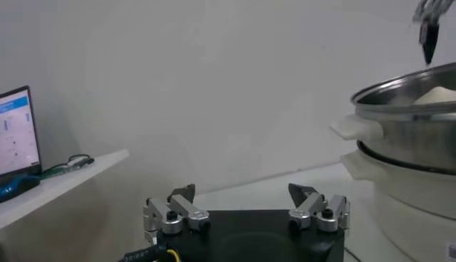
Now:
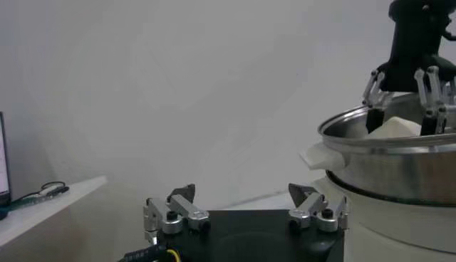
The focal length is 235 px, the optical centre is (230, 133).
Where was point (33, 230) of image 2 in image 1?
[63, 199]
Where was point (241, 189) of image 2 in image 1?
[262, 165]
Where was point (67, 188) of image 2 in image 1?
[92, 160]
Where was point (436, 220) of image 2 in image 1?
out of view
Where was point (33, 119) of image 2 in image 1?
[57, 93]
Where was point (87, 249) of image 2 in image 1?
[112, 219]
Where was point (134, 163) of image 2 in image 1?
[154, 137]
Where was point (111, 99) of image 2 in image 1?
[131, 72]
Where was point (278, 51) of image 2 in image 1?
[304, 20]
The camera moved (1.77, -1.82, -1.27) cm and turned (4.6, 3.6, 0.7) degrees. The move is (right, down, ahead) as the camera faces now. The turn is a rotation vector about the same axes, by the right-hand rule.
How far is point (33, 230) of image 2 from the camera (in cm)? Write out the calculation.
Same point in image 1: (63, 199)
Lens distortion: small
With the camera's turn undone = (63, 199) rotated by (-4.6, -3.6, -0.7) degrees = (36, 226)
Disparity in y = 226 - 230 = -4 px, too small to triangulate
Depth by eye ≈ 75.1 cm
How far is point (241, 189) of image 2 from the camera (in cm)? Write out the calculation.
Same point in image 1: (262, 165)
Lens distortion: small
With the camera's turn undone = (262, 165) rotated by (-4.6, -3.6, -0.7) degrees = (248, 184)
Disparity in x = 248 - 241 = 7 px, too small to triangulate
Depth by eye ≈ 70.7 cm
